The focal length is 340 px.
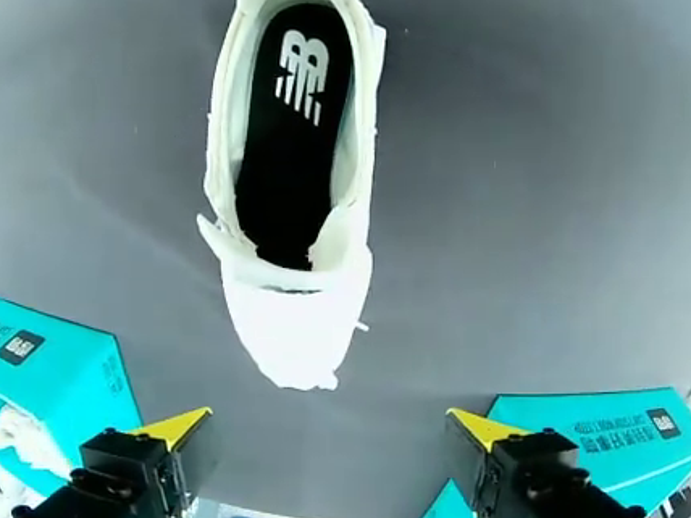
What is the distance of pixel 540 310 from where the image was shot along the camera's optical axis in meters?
0.28

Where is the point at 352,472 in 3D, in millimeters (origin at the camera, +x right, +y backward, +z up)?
(12, -368, -266)

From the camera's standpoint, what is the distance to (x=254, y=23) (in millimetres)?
142

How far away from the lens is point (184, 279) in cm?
27.8

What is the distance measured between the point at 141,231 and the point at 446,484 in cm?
47.8

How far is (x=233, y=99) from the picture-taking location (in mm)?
164

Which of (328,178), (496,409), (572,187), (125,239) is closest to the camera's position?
(328,178)

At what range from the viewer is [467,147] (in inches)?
9.15

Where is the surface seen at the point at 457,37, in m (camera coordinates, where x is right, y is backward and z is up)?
(0.083, -0.202, 0.163)

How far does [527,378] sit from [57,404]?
1.511 feet

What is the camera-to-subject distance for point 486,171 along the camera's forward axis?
23.8 centimetres

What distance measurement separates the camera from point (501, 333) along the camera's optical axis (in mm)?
288

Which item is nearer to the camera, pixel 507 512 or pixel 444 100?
pixel 507 512

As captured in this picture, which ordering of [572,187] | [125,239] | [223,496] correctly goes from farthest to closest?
[223,496] → [125,239] → [572,187]

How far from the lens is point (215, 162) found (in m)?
0.15

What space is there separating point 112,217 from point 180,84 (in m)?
0.14

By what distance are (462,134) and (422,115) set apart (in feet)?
0.11

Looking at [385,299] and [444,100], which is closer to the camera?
[444,100]

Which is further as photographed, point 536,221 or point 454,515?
point 454,515

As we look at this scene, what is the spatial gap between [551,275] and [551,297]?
0.02 metres

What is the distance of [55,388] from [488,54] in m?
0.46

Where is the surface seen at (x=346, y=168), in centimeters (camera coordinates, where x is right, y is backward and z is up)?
(0.1, -19.8, 5.4)

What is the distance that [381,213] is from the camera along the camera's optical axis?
254 millimetres
